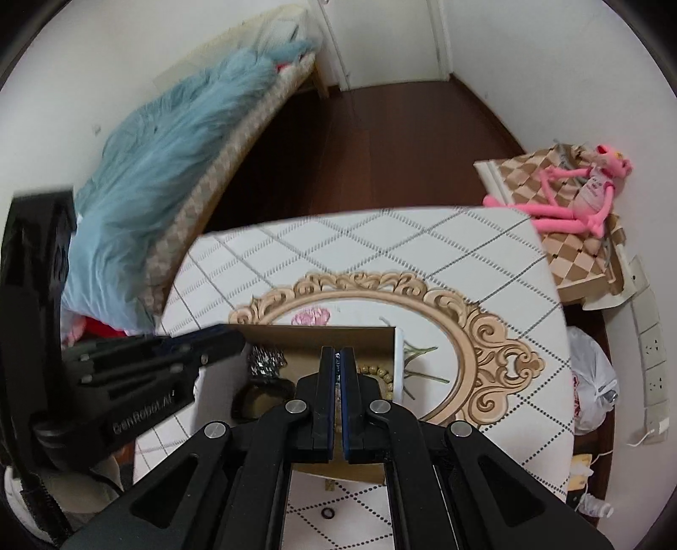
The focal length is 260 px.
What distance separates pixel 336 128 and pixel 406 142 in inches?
19.45

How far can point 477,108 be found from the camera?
3.899 feet

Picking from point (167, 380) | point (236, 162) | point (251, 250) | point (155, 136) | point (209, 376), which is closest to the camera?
point (167, 380)

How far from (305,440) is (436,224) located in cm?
30.3

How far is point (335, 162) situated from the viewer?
1.180 m

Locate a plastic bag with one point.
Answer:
(593, 389)

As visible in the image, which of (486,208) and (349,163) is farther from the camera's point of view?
(349,163)

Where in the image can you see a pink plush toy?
[563, 199]

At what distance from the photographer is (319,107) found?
1.634 metres

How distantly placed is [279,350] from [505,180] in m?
0.708

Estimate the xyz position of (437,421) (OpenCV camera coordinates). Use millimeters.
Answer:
(92, 122, 205)

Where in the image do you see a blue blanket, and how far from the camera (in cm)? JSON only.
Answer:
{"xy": [169, 140], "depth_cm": 52.1}

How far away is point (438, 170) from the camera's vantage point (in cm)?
98.1

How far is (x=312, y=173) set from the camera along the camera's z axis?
46.43 inches

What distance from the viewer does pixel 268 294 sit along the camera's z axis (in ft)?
1.069

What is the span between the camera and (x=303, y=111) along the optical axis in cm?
167.7

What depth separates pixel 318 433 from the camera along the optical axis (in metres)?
0.072

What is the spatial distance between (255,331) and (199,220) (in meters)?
0.474

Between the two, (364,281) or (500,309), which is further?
(364,281)

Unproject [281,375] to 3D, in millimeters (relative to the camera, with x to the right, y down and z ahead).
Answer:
(-59, 94, 265)
